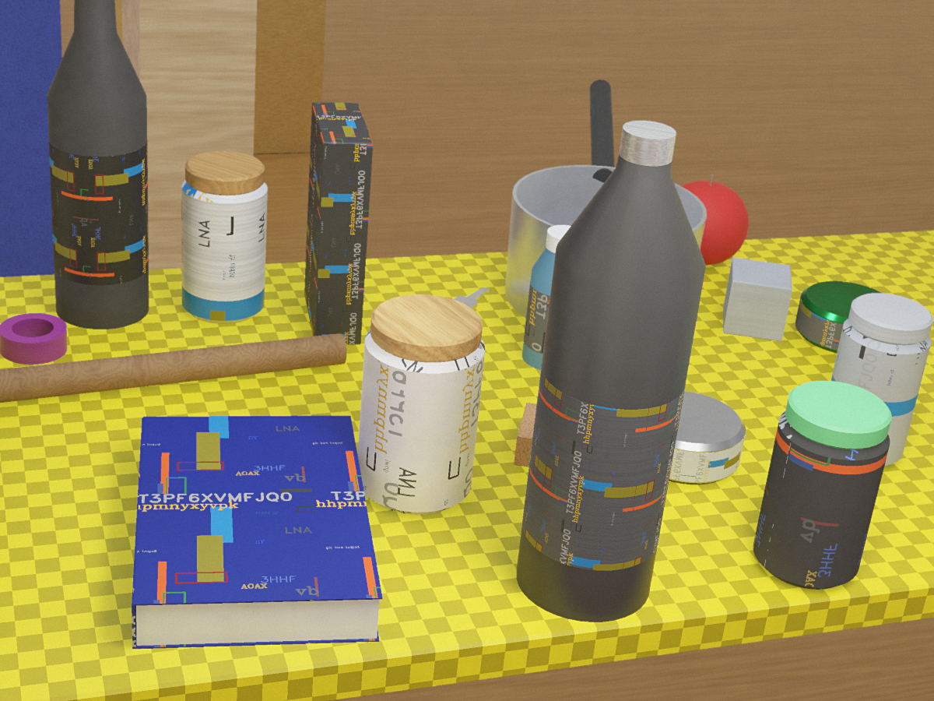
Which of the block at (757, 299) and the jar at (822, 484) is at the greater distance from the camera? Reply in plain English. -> The more distant is the block.
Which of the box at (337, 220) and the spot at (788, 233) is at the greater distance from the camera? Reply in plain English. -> The more distant is the spot at (788, 233).
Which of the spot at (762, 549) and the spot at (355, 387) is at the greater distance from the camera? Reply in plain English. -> The more distant is the spot at (355, 387).
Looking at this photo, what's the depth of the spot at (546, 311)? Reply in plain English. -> I'd say 1.24 metres.
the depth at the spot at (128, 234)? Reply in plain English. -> 1.24 metres or so.
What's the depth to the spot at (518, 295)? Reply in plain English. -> 1.35 metres, roughly.
